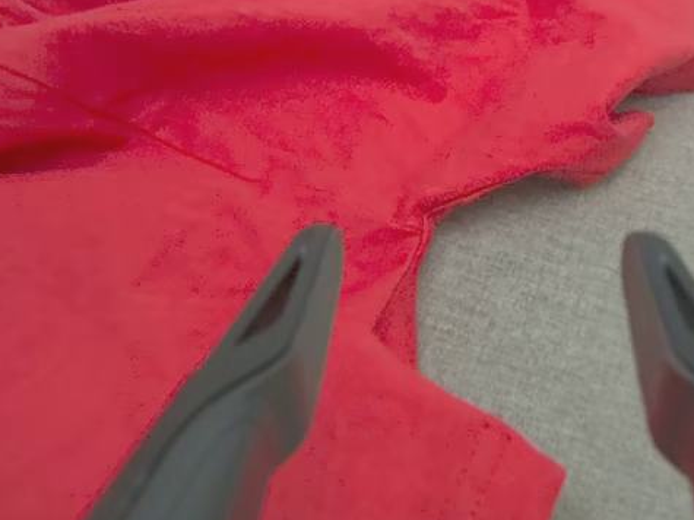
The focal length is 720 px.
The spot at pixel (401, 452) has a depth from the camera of 14 centimetres.
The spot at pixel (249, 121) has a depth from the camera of 23 centimetres.
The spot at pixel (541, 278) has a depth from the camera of 19 centimetres.
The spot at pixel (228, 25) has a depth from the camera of 23 centimetres.
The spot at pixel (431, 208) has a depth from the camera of 19 centimetres.
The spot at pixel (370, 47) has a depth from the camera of 23 centimetres.
